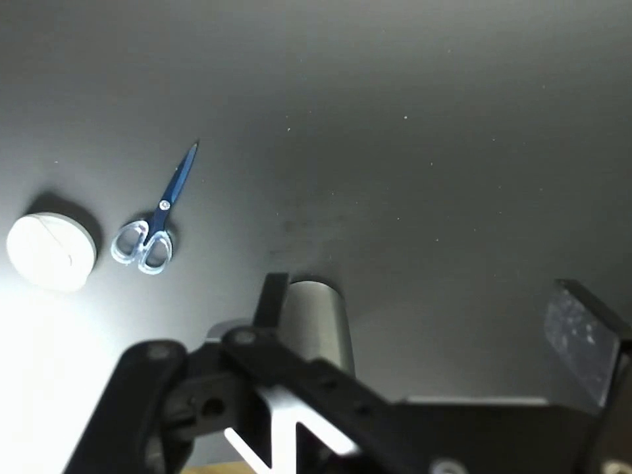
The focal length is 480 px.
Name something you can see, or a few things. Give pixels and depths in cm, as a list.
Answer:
- jar [316, 322]: 53.1 cm

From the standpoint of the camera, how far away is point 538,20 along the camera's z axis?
467mm

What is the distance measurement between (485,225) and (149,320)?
41.7cm

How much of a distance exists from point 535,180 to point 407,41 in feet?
0.708

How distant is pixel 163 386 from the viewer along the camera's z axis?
0.320 feet

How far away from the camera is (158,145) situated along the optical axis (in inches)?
19.60

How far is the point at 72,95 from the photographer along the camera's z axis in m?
0.472

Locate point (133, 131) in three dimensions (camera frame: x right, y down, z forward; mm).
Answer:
(-182, -106, 490)

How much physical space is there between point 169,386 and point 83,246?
482mm

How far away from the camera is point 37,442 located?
2.190 ft

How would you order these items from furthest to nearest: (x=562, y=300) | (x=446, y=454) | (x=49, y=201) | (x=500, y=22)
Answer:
(x=49, y=201)
(x=500, y=22)
(x=562, y=300)
(x=446, y=454)

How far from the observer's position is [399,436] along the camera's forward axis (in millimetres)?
75

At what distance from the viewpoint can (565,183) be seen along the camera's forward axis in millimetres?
543

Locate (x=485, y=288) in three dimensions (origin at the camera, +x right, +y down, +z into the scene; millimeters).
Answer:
(214, 65, 602)

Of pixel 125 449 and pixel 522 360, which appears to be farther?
pixel 522 360

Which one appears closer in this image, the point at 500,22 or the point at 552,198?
the point at 500,22

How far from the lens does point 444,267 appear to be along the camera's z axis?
58.3 centimetres

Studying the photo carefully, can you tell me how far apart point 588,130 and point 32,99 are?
0.569 m
